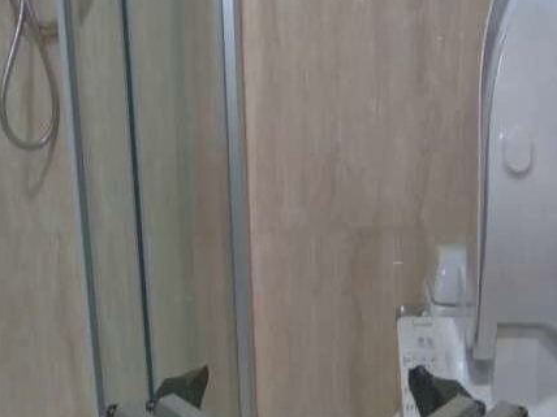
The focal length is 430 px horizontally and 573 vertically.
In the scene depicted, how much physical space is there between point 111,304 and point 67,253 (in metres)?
0.54

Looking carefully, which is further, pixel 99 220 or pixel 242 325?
pixel 242 325

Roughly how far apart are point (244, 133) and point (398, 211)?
1.105 ft

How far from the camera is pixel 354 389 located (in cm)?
84.7

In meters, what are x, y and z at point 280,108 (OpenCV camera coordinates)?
(0.002, -0.154, 0.877)

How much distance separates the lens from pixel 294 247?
86.9 cm

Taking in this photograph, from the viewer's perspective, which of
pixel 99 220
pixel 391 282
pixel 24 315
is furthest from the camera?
pixel 24 315

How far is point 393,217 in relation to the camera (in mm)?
825

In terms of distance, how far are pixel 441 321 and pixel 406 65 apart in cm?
38.3

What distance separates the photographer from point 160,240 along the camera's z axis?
65.3cm

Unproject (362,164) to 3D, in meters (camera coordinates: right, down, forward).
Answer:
(0.165, -0.066, 0.841)

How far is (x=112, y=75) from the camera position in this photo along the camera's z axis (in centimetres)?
51.3

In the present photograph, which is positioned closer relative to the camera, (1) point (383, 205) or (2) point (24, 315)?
(1) point (383, 205)

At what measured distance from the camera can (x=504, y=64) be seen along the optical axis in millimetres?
534

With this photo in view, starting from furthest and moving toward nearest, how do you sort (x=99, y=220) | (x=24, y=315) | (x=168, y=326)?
(x=24, y=315)
(x=168, y=326)
(x=99, y=220)

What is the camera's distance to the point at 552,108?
501 millimetres

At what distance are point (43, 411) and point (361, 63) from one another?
98.3cm

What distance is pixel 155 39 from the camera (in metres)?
0.61

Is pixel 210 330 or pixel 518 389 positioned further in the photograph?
pixel 210 330

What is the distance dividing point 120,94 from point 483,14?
25.84 inches

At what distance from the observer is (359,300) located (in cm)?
83.9

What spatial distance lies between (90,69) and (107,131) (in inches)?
2.20

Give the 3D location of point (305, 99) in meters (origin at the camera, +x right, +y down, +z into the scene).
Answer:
(0.052, -0.166, 0.867)
